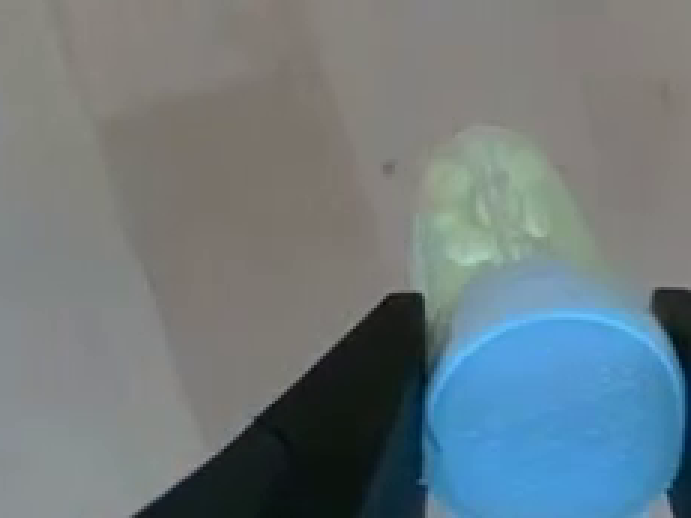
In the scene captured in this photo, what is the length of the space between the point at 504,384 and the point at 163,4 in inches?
5.04

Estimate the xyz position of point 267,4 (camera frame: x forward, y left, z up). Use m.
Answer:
(0.186, 0.015, 0.049)

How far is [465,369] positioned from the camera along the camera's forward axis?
0.290ft

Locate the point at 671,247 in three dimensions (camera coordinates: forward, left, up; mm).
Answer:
(182, -63, 2)

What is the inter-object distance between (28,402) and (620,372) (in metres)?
0.16

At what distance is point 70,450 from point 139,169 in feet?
0.21

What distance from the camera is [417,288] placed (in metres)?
0.19

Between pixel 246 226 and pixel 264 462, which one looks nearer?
pixel 264 462

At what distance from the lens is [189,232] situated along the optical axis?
20.0 cm

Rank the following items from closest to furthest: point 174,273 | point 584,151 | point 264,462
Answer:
1. point 264,462
2. point 584,151
3. point 174,273

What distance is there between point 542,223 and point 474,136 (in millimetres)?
33

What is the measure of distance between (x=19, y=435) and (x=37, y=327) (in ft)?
0.08

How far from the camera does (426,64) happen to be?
18.3 cm

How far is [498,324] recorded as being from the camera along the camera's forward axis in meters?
0.09

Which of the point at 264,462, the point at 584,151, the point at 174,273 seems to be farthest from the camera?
the point at 174,273

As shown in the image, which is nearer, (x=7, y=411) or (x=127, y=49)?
(x=127, y=49)

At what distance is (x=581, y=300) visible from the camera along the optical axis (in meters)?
0.09

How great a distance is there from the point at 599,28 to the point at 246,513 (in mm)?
138

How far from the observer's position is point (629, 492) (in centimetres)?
9.1

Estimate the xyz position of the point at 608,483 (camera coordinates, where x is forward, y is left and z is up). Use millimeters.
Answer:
(91, -25, -21)

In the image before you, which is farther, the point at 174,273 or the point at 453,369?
the point at 174,273

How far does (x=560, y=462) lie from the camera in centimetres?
9.0

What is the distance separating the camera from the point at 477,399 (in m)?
0.09
